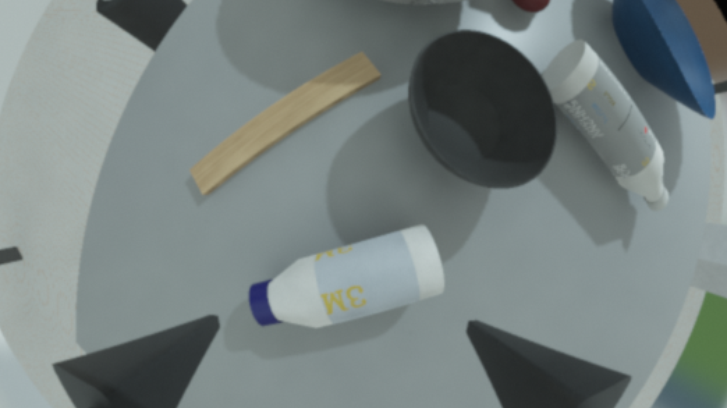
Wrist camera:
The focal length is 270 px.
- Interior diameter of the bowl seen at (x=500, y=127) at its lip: 10.0 cm
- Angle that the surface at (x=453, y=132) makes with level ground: 0 deg
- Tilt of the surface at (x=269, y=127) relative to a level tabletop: 0 deg
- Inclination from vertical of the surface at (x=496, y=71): 30 deg
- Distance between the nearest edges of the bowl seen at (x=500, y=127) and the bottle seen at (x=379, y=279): 3.5 cm
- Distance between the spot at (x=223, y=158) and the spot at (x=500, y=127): 20.6 cm
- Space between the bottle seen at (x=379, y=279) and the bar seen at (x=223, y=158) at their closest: 7.6 cm
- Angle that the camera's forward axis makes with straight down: 2 deg
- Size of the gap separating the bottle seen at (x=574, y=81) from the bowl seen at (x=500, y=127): 2.7 cm
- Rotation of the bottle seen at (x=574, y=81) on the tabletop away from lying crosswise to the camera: 33 deg
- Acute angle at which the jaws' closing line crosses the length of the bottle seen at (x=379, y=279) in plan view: 17 deg
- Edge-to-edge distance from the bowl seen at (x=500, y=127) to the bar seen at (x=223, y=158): 2.9 cm
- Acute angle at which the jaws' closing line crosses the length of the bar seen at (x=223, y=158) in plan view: 34 deg
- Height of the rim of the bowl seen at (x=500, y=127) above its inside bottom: 4.3 cm
